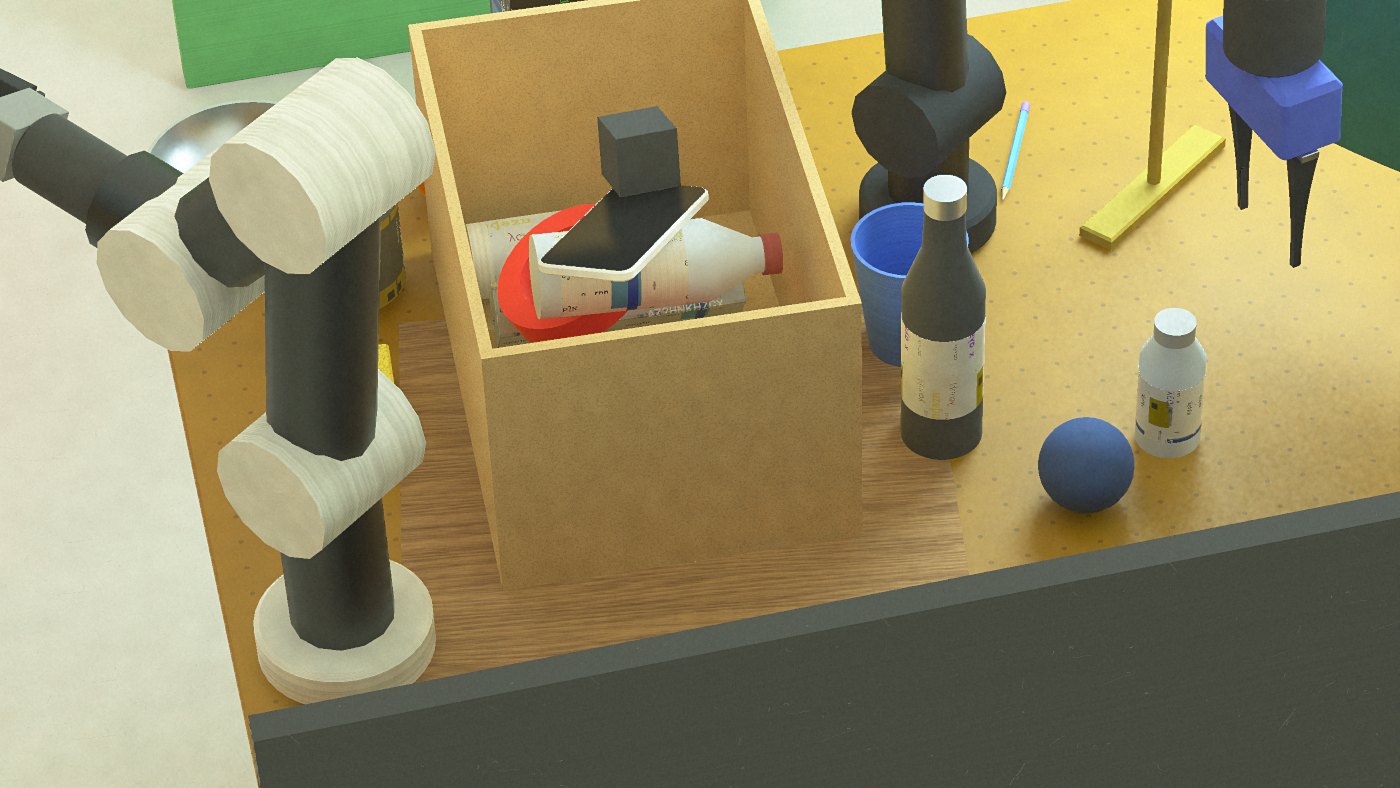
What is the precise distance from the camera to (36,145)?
252.6 cm

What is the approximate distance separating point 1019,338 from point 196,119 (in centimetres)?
68.9

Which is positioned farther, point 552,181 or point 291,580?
point 552,181

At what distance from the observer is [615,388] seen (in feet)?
8.519

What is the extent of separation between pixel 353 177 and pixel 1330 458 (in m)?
0.836

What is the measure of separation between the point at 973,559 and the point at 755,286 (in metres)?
0.334

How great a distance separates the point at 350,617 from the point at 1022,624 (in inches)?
24.24

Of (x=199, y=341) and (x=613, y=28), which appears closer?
(x=199, y=341)

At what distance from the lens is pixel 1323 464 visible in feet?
9.104

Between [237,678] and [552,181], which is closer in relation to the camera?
[237,678]

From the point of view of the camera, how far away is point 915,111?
2857 millimetres

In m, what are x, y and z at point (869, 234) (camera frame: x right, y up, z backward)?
(0.126, 0.119, -2.850)

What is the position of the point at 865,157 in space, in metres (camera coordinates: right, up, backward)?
(0.132, 0.189, -3.052)

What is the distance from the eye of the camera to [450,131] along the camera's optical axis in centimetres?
289.6

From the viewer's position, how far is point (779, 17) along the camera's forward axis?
14.254 feet

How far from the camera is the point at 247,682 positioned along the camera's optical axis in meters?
2.647

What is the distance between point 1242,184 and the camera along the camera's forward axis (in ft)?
9.070
